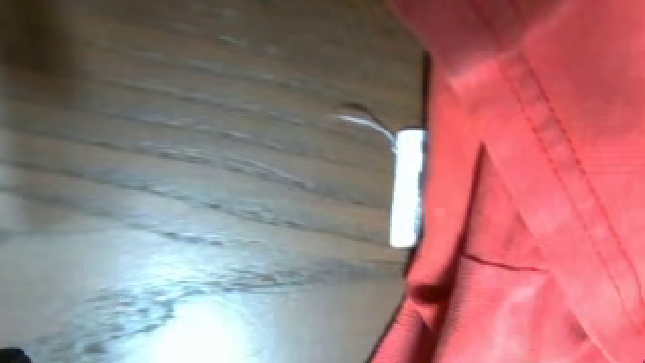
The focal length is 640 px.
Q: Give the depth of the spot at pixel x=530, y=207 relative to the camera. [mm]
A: Estimated at 156 mm.
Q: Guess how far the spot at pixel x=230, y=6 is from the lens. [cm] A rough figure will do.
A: I'd estimate 14 cm.
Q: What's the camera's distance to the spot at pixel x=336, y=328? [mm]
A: Roughly 175 mm.
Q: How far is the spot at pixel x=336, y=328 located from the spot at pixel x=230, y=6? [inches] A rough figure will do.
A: Approximately 4 in.
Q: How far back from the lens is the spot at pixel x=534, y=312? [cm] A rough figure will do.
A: The camera is 17 cm from the spot at pixel x=534, y=312.
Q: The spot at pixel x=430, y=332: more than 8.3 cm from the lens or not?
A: yep
